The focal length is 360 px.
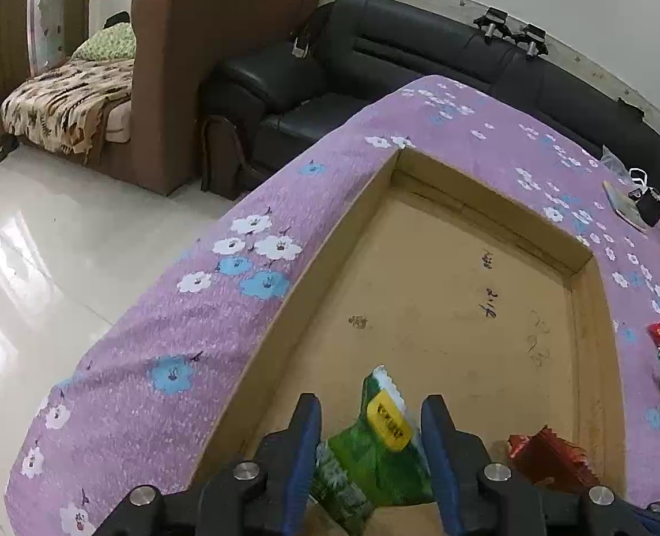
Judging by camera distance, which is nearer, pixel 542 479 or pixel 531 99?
pixel 542 479

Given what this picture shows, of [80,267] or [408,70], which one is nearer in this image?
[80,267]

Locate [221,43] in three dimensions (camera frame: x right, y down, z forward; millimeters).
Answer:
(-407, -811, 1043)

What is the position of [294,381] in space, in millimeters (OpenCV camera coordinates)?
(-18, 55, 167)

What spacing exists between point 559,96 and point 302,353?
5.002ft

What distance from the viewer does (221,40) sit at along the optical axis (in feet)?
3.389

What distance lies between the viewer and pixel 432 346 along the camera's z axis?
0.639 feet

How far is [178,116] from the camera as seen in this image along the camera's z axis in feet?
3.652

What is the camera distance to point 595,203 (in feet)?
1.384

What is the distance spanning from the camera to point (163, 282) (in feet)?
0.632

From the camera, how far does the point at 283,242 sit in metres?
0.223

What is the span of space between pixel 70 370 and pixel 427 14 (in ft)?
6.041

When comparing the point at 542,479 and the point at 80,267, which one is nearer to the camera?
the point at 542,479

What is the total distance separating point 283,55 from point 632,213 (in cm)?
129.3

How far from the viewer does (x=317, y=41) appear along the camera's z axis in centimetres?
131.8

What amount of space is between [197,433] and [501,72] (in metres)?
1.525

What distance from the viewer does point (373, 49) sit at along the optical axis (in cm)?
128.4

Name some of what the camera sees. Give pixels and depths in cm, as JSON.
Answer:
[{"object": "black sofa", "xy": [432, 53], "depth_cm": 122.0}, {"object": "red foil packet", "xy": [547, 460], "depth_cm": 12.2}, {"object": "purple flowered tablecloth", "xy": [144, 330], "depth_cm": 16.6}, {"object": "shallow cardboard box", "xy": [432, 272], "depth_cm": 23.5}, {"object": "green snack packet", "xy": [369, 457], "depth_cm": 10.4}]
